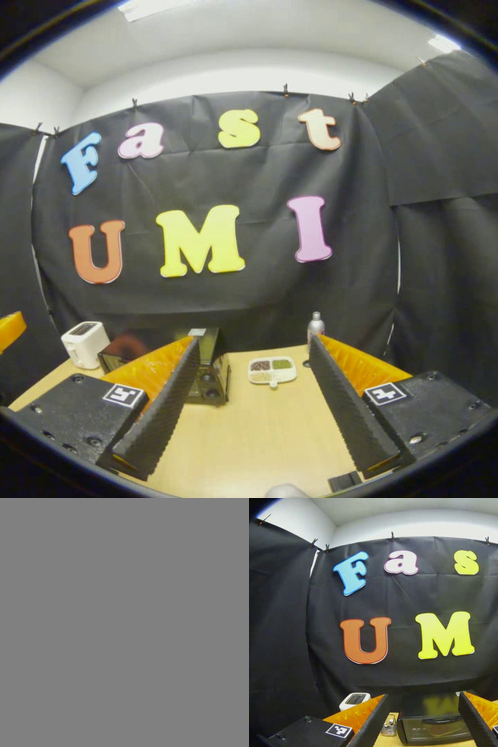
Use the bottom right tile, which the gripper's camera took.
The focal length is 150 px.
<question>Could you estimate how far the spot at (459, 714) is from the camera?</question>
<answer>29.7 centimeters</answer>
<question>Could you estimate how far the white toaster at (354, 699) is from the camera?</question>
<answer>60.7 centimeters</answer>
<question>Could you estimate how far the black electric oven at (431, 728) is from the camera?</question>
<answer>31.3 centimeters</answer>
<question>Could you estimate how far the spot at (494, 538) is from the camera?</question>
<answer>72.2 centimeters</answer>
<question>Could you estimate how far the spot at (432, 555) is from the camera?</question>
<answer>82.3 centimeters</answer>
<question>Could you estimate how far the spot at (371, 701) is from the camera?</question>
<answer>12.3 centimeters</answer>
